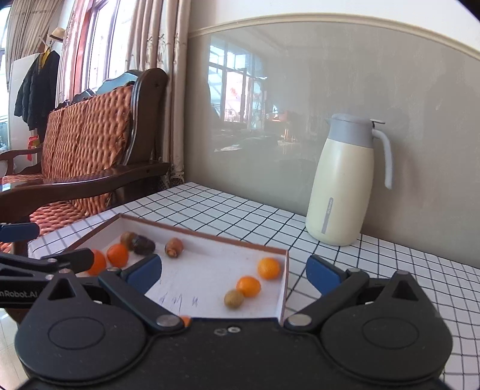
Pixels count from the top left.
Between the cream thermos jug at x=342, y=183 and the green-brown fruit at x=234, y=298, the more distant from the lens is the cream thermos jug.
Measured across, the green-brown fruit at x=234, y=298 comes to 1 inch.
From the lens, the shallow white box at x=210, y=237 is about 15 inches away.
